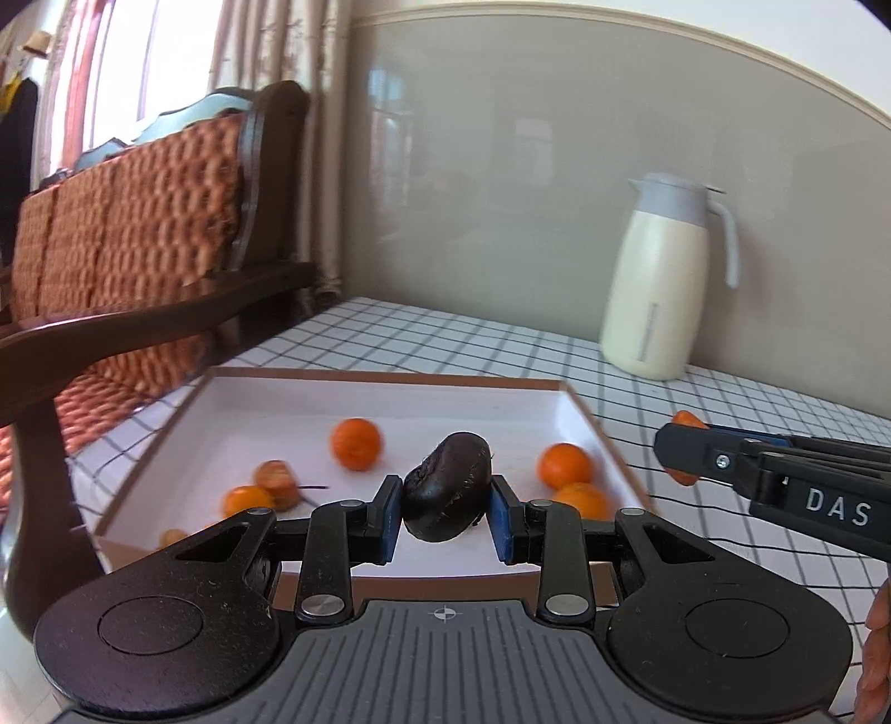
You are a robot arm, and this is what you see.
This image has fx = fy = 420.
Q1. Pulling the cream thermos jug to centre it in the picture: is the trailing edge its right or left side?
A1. right

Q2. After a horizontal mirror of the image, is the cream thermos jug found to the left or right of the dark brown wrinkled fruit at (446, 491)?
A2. left

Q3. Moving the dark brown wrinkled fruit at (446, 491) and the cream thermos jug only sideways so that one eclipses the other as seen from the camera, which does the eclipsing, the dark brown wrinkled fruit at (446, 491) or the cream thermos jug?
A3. the dark brown wrinkled fruit

